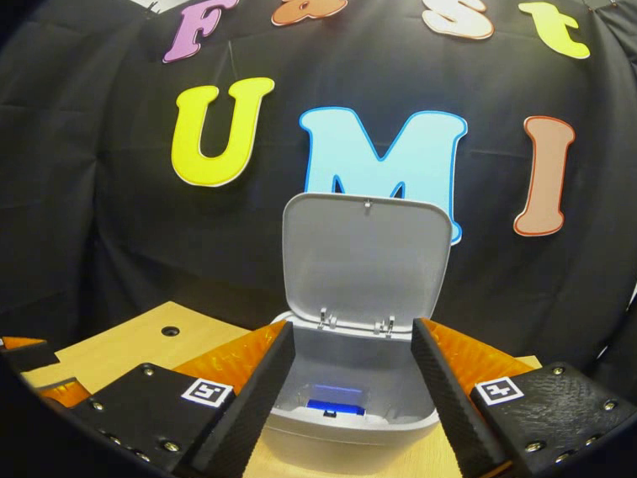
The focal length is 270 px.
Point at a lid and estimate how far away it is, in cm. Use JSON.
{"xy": [367, 244], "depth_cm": 29.5}
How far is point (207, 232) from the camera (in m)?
0.61
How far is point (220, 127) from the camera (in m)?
0.57
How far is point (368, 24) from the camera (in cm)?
49.8
